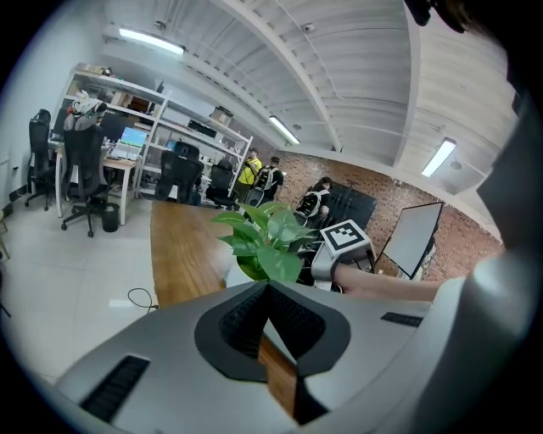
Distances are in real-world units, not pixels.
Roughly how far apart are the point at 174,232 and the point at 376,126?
338.5cm

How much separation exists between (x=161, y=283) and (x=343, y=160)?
13.843 feet

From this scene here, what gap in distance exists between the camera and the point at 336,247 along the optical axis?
0.588ft

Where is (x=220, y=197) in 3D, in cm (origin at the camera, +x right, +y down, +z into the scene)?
(-98.9, -35.4, 243.9)

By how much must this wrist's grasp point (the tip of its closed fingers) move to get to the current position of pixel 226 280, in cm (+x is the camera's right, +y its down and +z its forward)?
(-13.0, 12.9, 22.0)

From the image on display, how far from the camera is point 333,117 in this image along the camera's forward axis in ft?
7.301

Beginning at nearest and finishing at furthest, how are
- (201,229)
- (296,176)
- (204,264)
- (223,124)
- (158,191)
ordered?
(204,264) < (201,229) < (158,191) < (223,124) < (296,176)

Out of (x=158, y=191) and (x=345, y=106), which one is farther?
(x=345, y=106)

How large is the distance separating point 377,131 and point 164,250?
354.7 centimetres

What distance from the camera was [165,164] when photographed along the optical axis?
1.198 m

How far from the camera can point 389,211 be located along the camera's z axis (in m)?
2.398

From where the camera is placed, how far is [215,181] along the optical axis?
2460mm

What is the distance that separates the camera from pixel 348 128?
7.743 ft

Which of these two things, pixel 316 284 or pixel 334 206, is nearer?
pixel 316 284

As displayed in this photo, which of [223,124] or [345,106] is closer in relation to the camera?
[345,106]

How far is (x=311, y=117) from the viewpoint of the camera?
103.59 inches

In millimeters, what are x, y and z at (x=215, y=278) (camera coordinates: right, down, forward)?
(-155, 180, 330)

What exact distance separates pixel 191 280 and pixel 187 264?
0.066 metres

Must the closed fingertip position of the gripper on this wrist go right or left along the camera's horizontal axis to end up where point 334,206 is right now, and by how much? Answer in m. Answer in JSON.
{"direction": "right", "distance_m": 1.398}

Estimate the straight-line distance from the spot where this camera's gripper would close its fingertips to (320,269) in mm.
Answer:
93

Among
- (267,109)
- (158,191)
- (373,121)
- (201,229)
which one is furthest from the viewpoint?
(267,109)

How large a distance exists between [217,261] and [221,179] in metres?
2.500

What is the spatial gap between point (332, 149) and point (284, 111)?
1.826 meters

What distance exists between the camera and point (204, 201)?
7.803 feet

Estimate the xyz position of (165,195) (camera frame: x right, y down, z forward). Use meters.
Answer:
(-1.288, -0.250, 1.310)

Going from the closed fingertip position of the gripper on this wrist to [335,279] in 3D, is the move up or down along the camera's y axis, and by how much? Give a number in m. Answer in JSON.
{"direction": "down", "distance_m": 0.043}

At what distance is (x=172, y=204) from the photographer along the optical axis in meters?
0.621
